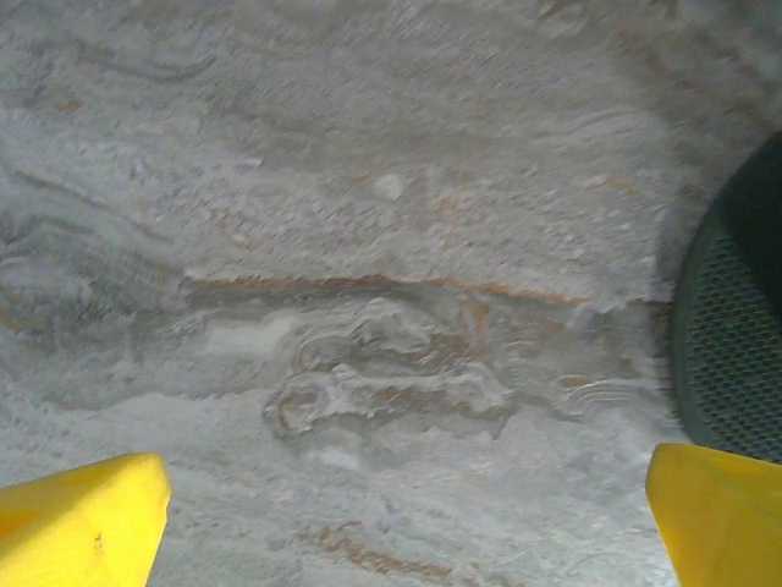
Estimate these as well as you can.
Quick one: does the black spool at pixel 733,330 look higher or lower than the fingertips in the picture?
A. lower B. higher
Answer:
B
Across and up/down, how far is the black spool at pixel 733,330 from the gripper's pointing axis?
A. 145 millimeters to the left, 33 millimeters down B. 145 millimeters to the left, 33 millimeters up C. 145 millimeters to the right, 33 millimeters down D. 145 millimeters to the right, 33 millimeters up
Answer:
C
